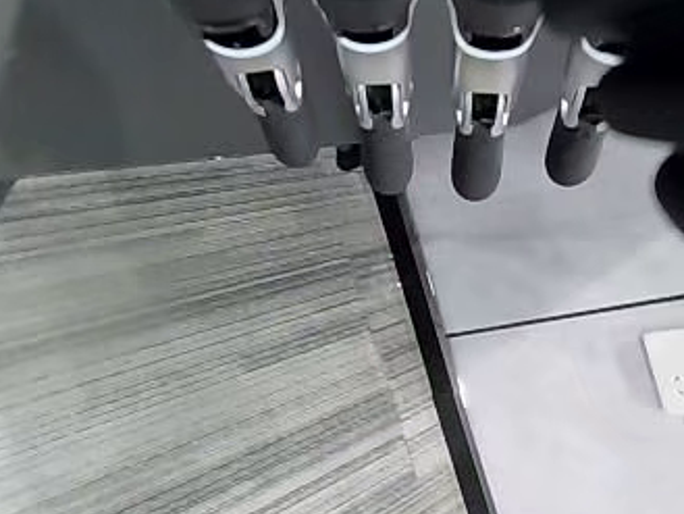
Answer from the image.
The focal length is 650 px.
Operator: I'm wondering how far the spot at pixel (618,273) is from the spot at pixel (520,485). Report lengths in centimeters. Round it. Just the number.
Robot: 32
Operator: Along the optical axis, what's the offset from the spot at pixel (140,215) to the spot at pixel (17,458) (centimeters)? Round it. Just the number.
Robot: -10
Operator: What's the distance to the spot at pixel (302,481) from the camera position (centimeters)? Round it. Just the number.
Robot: 75
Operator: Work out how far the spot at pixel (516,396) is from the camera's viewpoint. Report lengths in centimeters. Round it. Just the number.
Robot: 77
